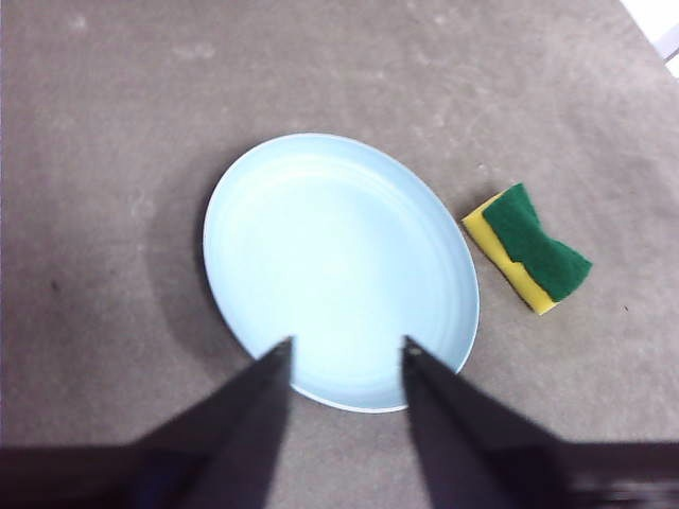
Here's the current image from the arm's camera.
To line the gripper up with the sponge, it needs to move 0.162 metres to the right.
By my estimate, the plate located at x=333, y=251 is 0.341 metres from the camera.
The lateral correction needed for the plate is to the left.
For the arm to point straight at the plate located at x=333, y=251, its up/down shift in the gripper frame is 0.045 metres down.
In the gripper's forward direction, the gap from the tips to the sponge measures 0.256 metres.
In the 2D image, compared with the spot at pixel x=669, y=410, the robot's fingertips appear higher.
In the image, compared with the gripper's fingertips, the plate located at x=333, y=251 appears higher.
